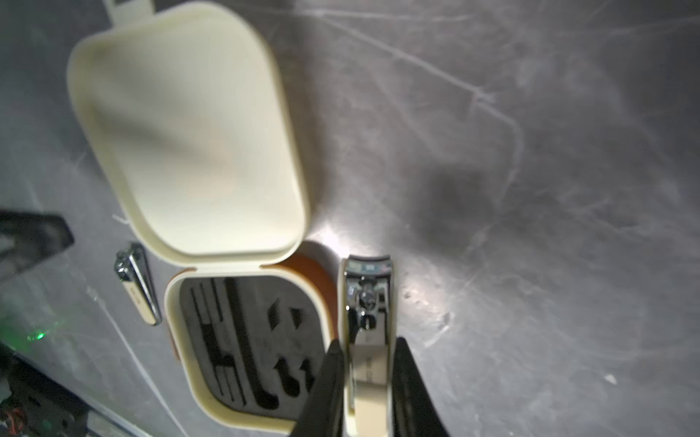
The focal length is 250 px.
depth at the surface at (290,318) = 139 mm
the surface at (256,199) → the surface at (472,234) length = 109 mm
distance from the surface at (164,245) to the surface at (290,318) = 86 mm
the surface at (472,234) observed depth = 123 mm
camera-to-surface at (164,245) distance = 145 mm
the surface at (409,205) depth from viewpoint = 126 mm
